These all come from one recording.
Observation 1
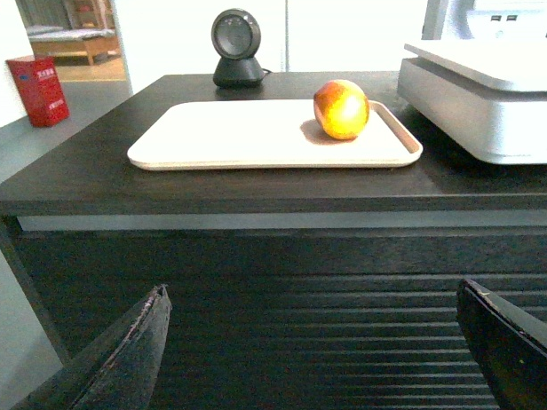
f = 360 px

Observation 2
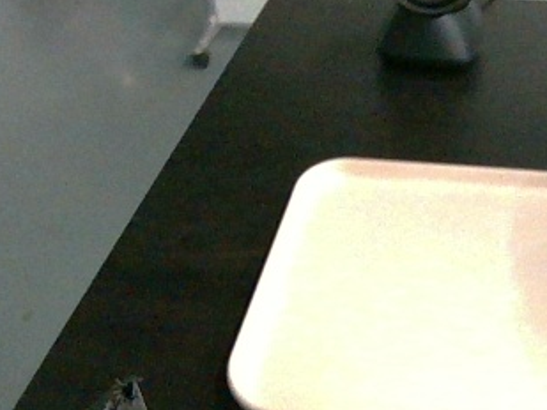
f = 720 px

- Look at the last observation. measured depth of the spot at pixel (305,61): 25.7 in.
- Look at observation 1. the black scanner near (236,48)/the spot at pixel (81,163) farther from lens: The black scanner near (236,48).
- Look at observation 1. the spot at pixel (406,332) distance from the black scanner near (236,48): 21.8 in.
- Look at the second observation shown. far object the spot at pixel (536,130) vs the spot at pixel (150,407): The spot at pixel (536,130).
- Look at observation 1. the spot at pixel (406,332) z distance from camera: 14.6 in.
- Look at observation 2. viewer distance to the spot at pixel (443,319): 15.8 in.
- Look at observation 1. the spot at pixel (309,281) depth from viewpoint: 13.4 in.
